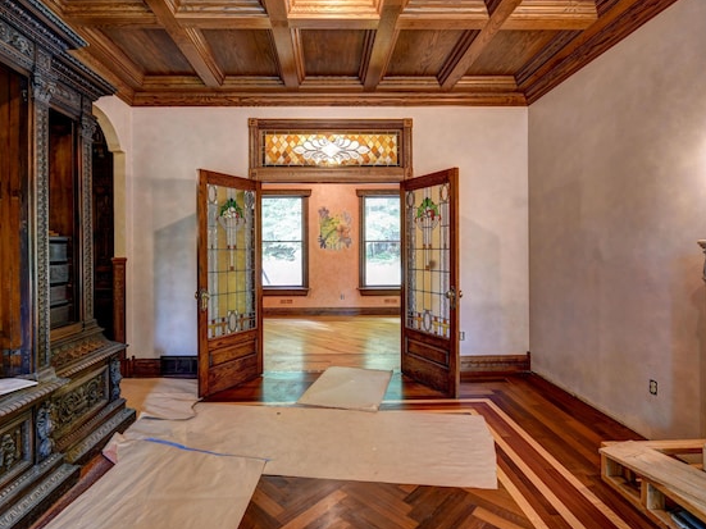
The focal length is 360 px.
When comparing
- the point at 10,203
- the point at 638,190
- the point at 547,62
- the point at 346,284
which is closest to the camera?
the point at 10,203

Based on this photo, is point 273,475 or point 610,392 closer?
point 273,475

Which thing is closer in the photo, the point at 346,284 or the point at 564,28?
the point at 564,28

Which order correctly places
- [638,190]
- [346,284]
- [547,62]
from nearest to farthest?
[638,190]
[547,62]
[346,284]

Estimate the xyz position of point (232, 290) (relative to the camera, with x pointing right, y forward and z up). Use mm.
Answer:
(-1299, 3871, -276)

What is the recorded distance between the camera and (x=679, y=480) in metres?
1.72

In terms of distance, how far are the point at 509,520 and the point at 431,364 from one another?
6.23 feet

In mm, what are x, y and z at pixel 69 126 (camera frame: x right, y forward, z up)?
(-2173, 2775, 1062)

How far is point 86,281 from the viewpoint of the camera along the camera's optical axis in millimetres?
2821

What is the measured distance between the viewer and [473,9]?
2.78 m

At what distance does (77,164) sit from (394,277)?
6201 mm

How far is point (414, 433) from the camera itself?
273 cm

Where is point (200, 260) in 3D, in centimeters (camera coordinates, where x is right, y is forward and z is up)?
(-143, 338, 4)

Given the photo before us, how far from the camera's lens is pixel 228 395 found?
352 centimetres

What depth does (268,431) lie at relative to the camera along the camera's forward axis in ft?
9.15

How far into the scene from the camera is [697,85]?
7.20 feet

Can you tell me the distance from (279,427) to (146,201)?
2959 millimetres

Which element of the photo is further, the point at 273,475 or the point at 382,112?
the point at 382,112

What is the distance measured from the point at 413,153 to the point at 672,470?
3.44 metres

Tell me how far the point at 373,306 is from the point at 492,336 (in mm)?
4052

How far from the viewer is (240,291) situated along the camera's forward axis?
3940mm

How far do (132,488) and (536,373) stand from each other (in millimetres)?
3854

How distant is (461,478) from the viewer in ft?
7.10
